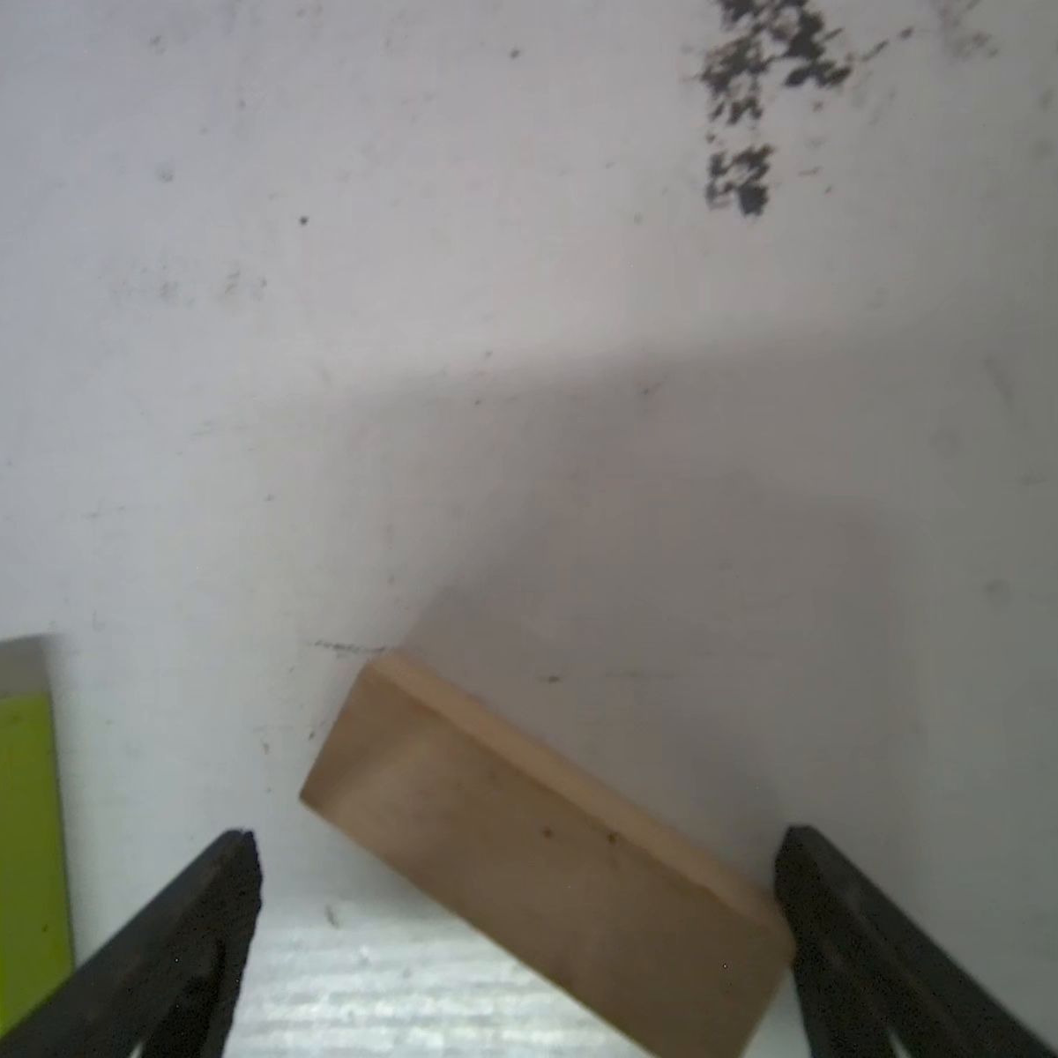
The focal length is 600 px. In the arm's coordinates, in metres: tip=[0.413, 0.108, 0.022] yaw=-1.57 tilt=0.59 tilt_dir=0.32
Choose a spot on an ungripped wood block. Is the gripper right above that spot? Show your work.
Ungripped wood block: at (546, 862)
Where the gripper would land: (519, 862)
Offset right in the picture ≈ 0.005 m
Offset up in the picture ≈ 0.002 m
Picture right, in the arm's axes = (cos(yaw), sin(yaw)) = (cos(-1.57), sin(-1.57)) = (0.001, -1.000)
Picture up, in the arm's axes = (-sin(yaw), cos(yaw)) = (1.000, 0.001)
Move = offset right × picture right + offset up × picture up = 0.005 × (0.001, -1.000) + 0.002 × (1.000, 0.001) = (0.002, -0.005) m
New position = tip + move = (0.413, 0.108) + (0.002, -0.005) = (0.415, 0.103) m
Distance to move = √(0.002² + (-0.005)²) = 0.005 m
Lined up (within 0.02 m)? 0.005 < 0.02, so yes
